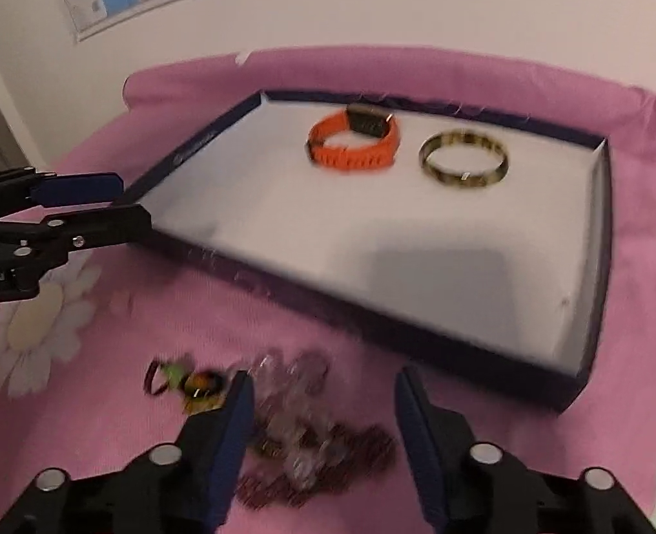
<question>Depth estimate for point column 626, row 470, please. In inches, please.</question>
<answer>4.2 inches.</answer>
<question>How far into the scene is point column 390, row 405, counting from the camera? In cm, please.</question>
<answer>15.3 centimeters.</answer>
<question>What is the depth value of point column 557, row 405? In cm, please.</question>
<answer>12.6 centimeters.</answer>
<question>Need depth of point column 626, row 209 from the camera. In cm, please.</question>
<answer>19.6 centimeters.</answer>
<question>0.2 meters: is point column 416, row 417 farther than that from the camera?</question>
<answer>No.</answer>
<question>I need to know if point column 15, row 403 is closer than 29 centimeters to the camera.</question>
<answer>Yes.</answer>
